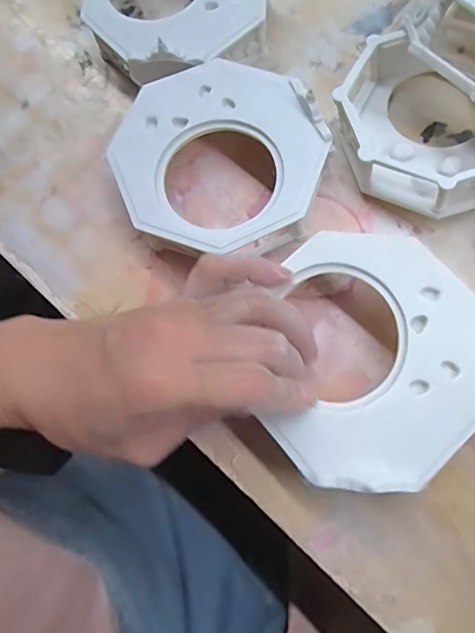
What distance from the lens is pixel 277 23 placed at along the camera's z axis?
1.001ft

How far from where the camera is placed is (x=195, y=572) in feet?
1.13

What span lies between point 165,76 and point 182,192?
0.07m

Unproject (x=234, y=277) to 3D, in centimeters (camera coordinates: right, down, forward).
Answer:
(0.0, -2.0, 22.9)

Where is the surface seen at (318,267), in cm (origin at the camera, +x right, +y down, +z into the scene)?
(4.1, -2.6, 23.7)

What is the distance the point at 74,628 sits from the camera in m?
0.21

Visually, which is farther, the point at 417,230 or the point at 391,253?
the point at 417,230

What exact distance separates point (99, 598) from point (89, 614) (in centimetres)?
1.1

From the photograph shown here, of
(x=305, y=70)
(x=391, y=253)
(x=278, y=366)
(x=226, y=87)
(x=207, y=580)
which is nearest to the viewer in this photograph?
(x=278, y=366)

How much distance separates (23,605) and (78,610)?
0.04 meters

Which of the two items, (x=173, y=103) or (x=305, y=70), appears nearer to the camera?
(x=173, y=103)

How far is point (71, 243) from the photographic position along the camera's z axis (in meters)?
0.30

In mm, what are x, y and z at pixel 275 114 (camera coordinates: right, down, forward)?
(22, -116, 259)

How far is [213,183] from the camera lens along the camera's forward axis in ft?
0.96

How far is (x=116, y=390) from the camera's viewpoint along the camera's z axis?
20.2 centimetres

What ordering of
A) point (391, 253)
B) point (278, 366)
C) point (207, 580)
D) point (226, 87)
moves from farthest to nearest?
point (207, 580) > point (226, 87) > point (391, 253) > point (278, 366)

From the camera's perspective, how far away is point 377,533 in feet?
0.81

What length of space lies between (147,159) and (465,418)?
8.17 inches

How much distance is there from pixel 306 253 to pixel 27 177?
18.6cm

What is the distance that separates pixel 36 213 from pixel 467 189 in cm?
25.3

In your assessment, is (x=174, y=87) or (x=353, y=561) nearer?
(x=353, y=561)

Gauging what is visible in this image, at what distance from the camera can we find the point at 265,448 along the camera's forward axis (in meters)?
0.26

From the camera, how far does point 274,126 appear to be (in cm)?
25.9
